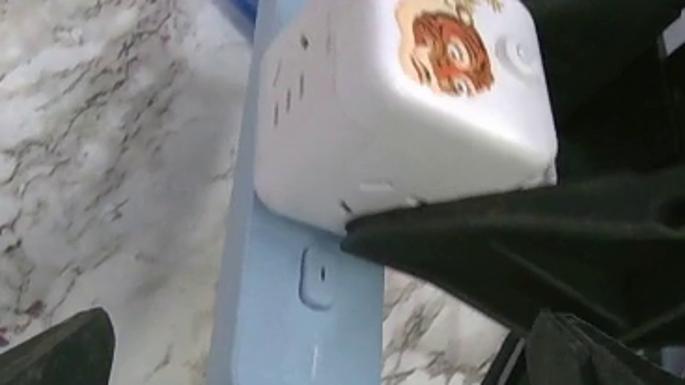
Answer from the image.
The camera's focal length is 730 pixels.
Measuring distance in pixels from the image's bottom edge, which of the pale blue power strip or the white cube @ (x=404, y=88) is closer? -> the pale blue power strip
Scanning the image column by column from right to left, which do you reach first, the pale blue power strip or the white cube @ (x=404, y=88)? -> the white cube
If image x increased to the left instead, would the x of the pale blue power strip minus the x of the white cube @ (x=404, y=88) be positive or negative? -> positive
